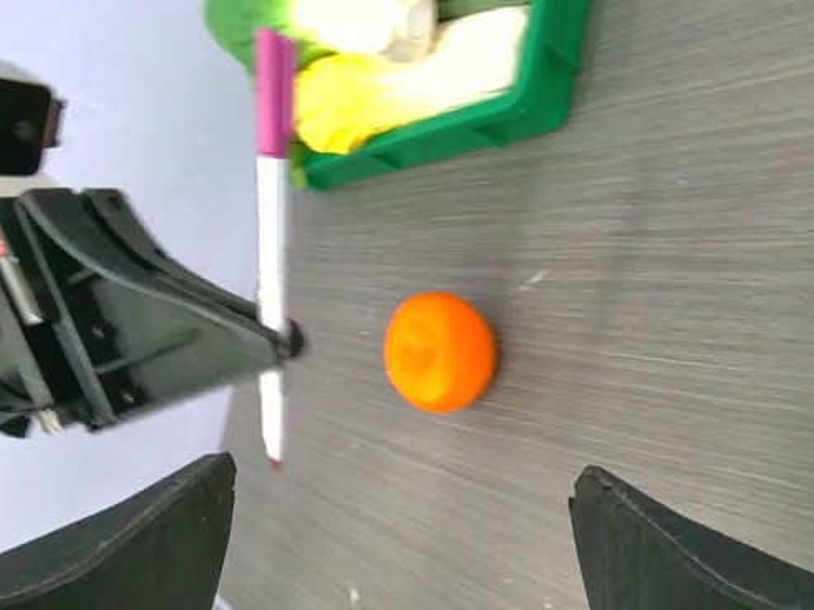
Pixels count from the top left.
From the lens, the orange is about 42.5cm away.
In reality, the orange is 8.1cm wide.
From the lens, the marker is about 22.2cm away.
